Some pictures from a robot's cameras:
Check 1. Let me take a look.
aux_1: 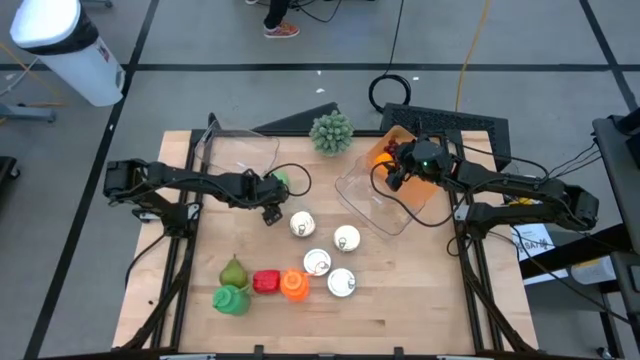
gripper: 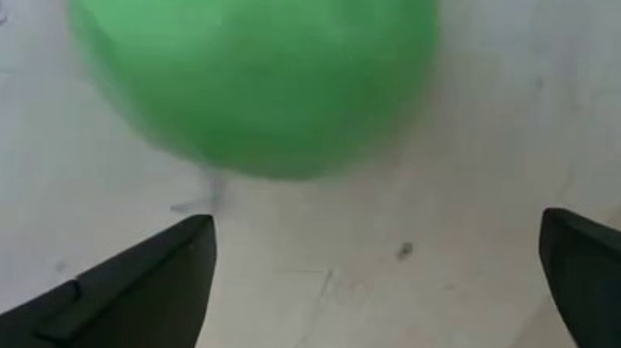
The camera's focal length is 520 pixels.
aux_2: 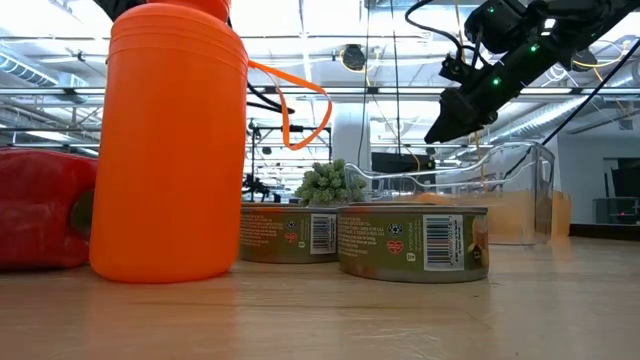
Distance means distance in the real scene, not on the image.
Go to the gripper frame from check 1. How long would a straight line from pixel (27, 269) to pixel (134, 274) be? About 11.8 cm.
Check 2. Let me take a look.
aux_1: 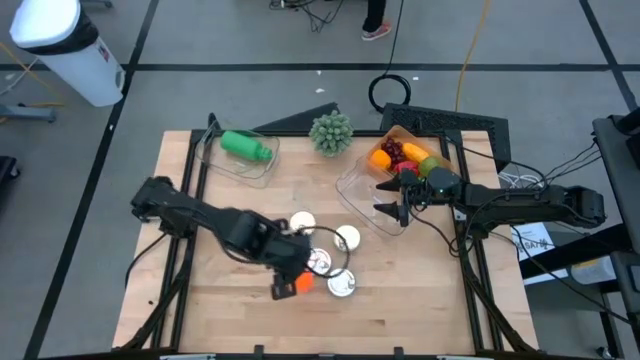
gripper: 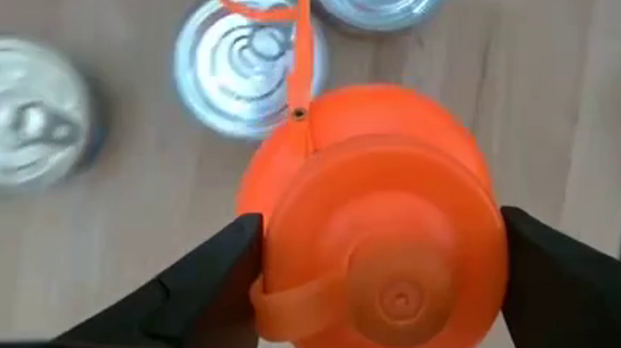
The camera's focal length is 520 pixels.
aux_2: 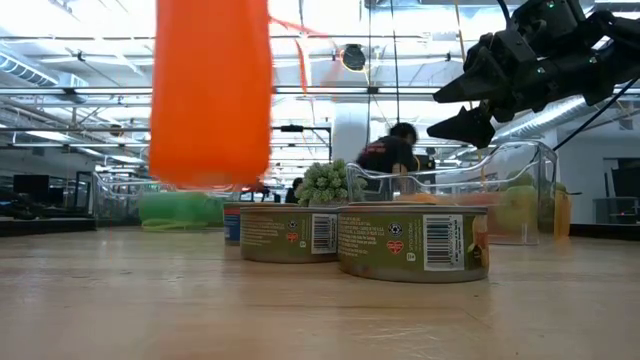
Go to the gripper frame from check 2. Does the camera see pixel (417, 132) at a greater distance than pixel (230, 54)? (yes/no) No.
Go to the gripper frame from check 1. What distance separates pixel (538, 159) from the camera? About 13.3 cm.
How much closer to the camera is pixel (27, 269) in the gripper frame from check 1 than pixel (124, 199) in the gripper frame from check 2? 13.8 cm.
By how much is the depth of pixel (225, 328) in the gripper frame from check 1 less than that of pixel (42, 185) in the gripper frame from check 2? 10.9 cm.
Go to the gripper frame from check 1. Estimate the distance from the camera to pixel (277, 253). About 15.3 cm.
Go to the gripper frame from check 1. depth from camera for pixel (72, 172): About 16.7 cm.
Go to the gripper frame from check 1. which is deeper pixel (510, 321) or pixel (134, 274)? Pixel (510, 321).
